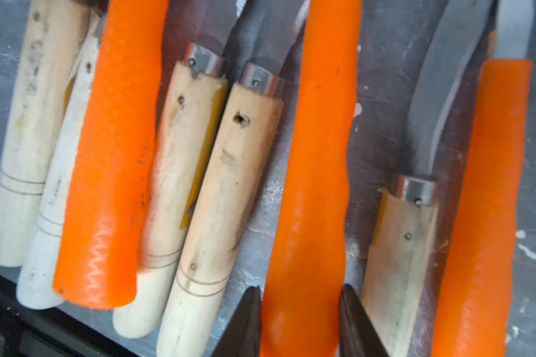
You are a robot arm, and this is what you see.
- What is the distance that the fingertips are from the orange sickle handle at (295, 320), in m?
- Approx. 0.016 m.
